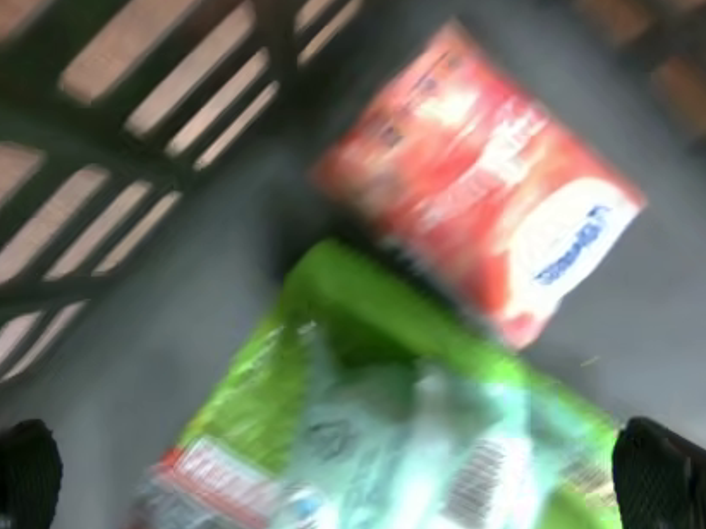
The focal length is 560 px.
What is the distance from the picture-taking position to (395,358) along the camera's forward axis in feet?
0.526

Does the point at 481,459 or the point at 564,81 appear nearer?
the point at 481,459

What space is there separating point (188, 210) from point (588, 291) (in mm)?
128

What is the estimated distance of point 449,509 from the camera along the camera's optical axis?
137mm

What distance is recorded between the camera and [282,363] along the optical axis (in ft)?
0.518

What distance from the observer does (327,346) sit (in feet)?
0.523

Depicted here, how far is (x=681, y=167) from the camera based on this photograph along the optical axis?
0.176 metres

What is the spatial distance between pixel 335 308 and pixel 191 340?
0.150 feet

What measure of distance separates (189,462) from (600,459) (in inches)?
4.53

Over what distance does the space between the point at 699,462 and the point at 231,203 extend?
12.9 centimetres

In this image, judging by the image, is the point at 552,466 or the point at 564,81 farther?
the point at 564,81

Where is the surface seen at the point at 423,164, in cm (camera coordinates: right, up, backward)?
(2.1, 3.1, -17.1)

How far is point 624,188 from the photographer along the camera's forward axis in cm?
18.0

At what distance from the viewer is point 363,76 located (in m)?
0.167

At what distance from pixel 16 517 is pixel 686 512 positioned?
3.83 inches

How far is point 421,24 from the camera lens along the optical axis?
167 millimetres

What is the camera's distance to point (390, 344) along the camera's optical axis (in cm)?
16.1

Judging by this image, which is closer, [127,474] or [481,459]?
[481,459]

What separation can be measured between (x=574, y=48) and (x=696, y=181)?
5.7cm

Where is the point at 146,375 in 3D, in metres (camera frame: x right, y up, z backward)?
(-0.062, -0.033, -0.166)

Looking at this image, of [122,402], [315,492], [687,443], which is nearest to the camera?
[687,443]

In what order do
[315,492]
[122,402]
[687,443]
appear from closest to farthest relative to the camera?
[687,443], [315,492], [122,402]

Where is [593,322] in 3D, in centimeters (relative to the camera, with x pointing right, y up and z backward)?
(7.8, -1.9, -18.2)
